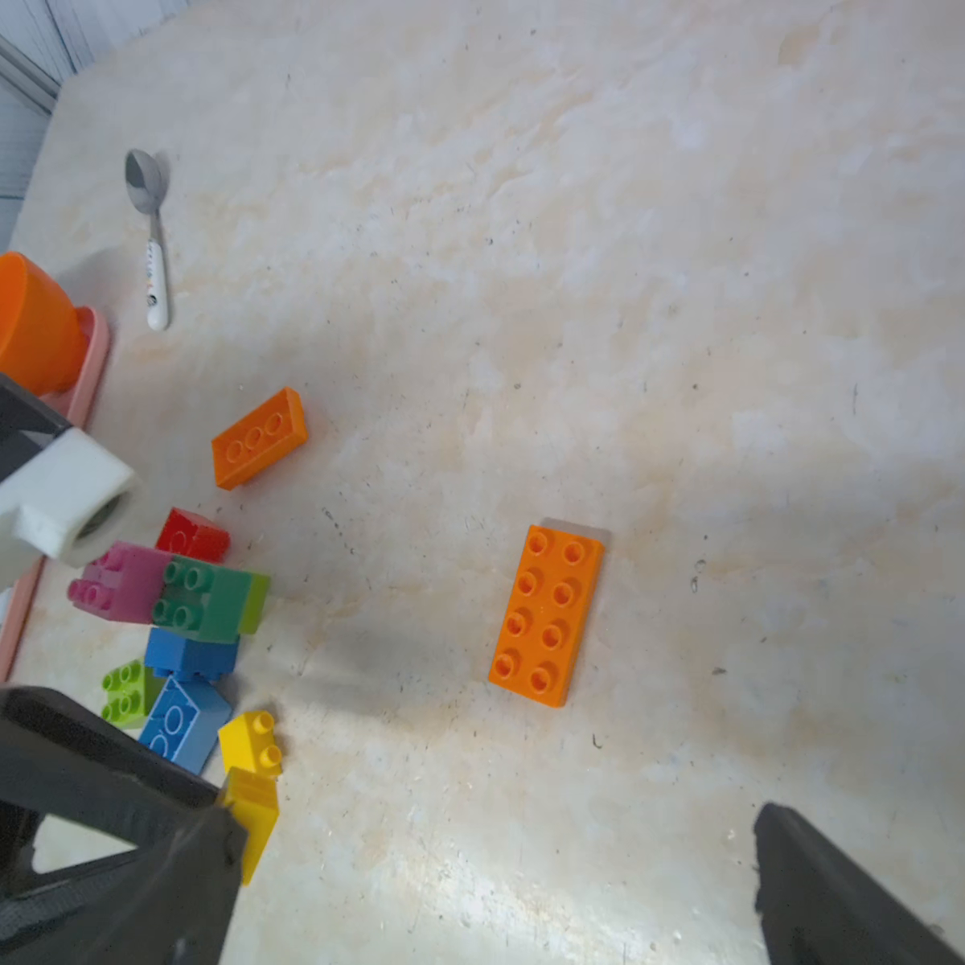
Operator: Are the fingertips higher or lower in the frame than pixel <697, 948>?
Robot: Higher
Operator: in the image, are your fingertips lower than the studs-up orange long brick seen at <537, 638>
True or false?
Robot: True
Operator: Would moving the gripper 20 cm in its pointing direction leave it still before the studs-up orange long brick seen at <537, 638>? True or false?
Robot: False
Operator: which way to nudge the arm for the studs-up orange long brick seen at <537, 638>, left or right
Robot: Right
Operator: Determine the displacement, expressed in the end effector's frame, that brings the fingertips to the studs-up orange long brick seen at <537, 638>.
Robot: Right by 1.4 cm; down by 4.9 cm; forward by 10.8 cm
